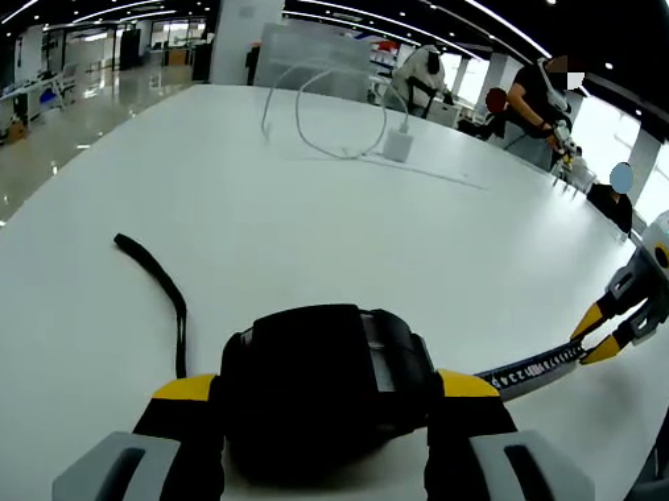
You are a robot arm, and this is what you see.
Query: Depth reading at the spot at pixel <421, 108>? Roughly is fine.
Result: around 251 cm
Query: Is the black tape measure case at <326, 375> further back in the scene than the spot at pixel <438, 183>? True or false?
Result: false
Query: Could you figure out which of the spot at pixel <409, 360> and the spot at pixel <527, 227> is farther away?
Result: the spot at pixel <527, 227>
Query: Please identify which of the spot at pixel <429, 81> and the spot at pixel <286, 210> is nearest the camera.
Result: the spot at pixel <286, 210>
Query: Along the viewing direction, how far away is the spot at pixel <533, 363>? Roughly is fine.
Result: around 18 cm
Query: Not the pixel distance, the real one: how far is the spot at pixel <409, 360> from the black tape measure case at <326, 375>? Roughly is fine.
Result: around 3 cm
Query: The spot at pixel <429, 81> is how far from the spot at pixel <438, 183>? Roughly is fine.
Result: around 244 cm
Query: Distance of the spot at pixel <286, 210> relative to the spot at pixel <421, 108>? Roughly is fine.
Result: around 279 cm
